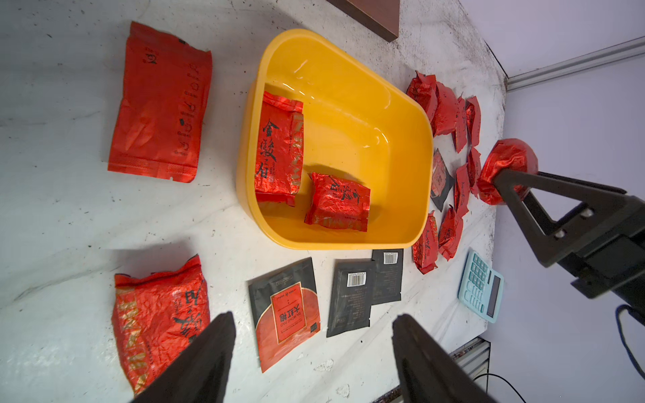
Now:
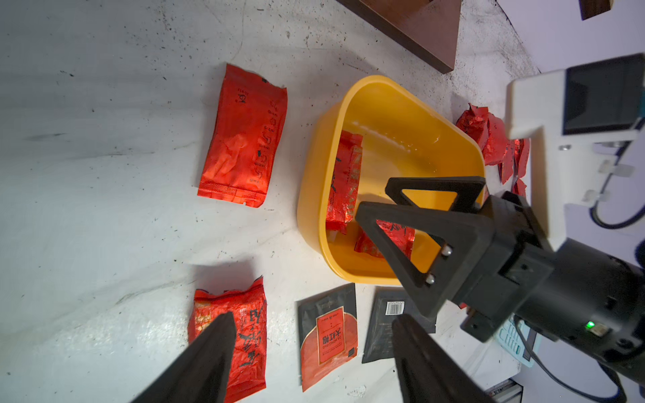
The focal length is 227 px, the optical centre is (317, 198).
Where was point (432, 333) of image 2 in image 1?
[399, 301]
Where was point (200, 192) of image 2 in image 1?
[111, 167]
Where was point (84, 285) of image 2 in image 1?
out of view
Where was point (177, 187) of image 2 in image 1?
[83, 163]
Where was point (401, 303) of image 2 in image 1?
[363, 274]
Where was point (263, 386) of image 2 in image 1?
hidden
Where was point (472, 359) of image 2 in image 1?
[440, 322]
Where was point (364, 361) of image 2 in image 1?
[328, 335]
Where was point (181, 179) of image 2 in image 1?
[87, 153]
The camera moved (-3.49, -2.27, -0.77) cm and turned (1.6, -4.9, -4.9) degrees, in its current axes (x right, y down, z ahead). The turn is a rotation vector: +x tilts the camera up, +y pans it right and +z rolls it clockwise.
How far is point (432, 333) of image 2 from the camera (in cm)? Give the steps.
In image 1: (399, 301)
Lens distortion: small, but non-square pixels can throw off triangulation
Depth by eye ≈ 37.1 cm
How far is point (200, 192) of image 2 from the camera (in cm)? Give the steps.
In image 1: (111, 167)
Lens distortion: small
Without the rotation = (111, 167) rotated by (-1.6, 4.9, 4.9) degrees = (147, 160)
Parallax in x = 147 − 200 = -53 px
Pixels from centre = 147 − 317 = -170 px
Depth = (focal length × move right − pixels from centre × move ahead) / parallax = (227 × (-3.49) − (-170) × (-0.77)) / (-53) = (-792.23 − 130.9) / (-53) = -923.13 / (-53) = 17.4 cm
